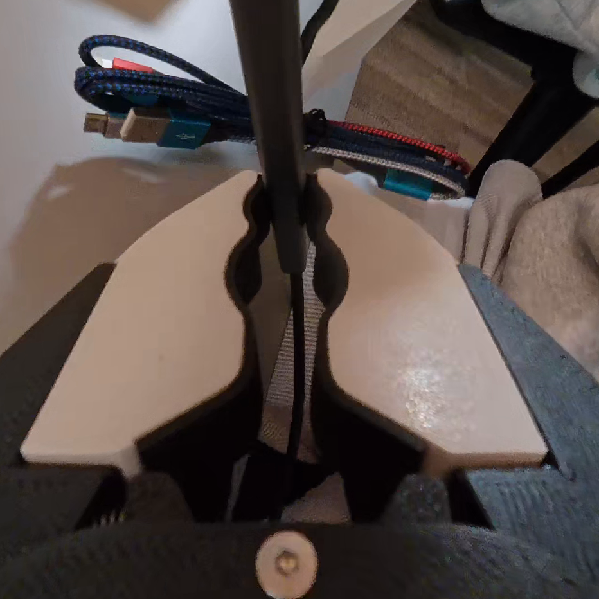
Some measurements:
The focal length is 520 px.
Guess how far the surface at (x=162, y=175) is from the lens. Give it in centimeters. A rough figure will do. Say it as you would aloud. nineteen centimetres
What's the distance between the surface at (x=162, y=175) and the surface at (x=173, y=597) in centimeters? A rough figure will do. Say it as you would aloud. sixteen centimetres
Tell me if the surface at (x=536, y=342) is beyond 20 centimetres from the camera. (yes/no) no
How far away from the viewer does the surface at (x=173, y=597) sit in centimeters? A rough figure will do. Say it as you would aloud. five centimetres
The surface at (x=72, y=157) closer than the surface at (x=535, y=346)? (yes/no) no
Report the depth value at the surface at (x=465, y=296). Give it in centimeters. A rough figure will do. Say it as you would aloud. nine centimetres
